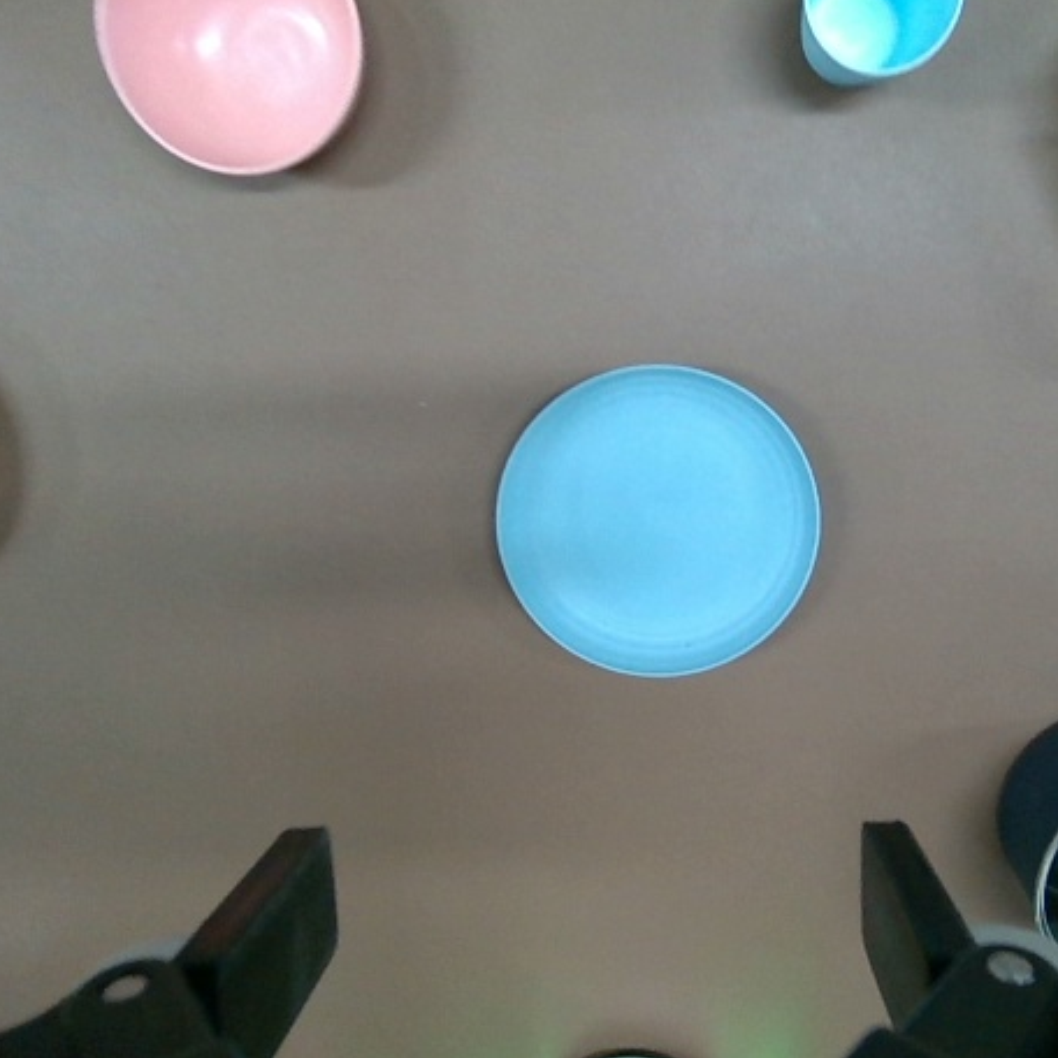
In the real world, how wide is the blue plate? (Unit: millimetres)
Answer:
203 mm
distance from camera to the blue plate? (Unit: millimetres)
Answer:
575 mm
